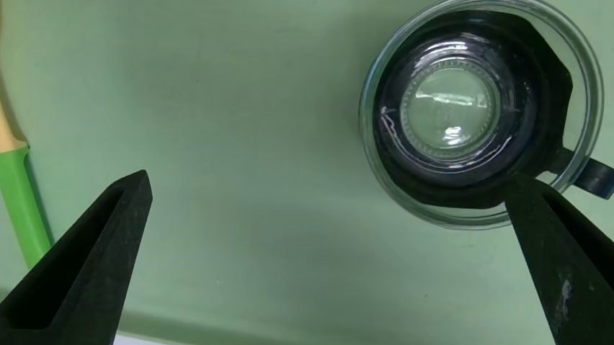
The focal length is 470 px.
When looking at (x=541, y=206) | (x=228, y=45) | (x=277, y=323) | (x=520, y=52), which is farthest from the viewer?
(x=277, y=323)

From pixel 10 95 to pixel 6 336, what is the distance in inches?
7.61

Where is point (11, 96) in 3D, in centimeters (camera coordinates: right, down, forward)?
(-14.3, -3.7, 22.1)

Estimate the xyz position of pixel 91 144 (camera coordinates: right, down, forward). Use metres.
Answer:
(-0.104, -0.013, 0.222)

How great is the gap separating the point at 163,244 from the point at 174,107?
6.8 centimetres

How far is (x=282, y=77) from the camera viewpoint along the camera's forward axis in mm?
208

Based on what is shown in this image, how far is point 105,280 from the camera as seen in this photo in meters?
0.09

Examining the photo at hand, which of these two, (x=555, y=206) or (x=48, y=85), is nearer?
(x=555, y=206)

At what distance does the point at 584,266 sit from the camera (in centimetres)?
8.6

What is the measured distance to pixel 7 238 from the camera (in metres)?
0.23

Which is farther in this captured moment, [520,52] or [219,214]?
[219,214]

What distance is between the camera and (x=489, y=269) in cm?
21.4

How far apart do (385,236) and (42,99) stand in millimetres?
175

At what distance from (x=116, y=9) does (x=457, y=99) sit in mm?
154

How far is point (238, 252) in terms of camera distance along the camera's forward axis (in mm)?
225

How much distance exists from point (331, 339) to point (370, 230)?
0.06 metres

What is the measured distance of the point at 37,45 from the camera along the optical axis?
216 mm

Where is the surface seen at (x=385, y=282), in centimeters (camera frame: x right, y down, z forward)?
(3.7, 5.2, 22.0)

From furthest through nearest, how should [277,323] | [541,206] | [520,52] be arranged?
[277,323] → [520,52] → [541,206]

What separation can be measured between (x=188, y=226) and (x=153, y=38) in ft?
0.29

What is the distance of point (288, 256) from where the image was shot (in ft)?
0.73

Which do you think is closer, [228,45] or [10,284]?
[228,45]

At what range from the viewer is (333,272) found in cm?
22.2
